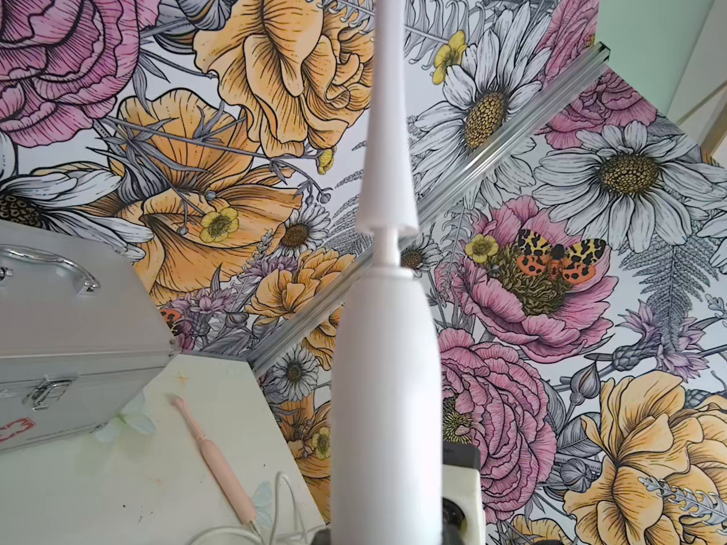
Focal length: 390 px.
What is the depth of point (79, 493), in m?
0.45
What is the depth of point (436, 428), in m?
0.08
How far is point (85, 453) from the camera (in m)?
0.48
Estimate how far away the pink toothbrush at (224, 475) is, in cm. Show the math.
Actual span: about 23.6 cm
Edge pixels: (177, 397), (255, 526)
Span in the image = sqrt((255 - 177)^2 + (526 - 397)^2) = 151 px
Depth = focal length * actual span / span in the image = 390 * 23.6 / 151 = 61.0 cm
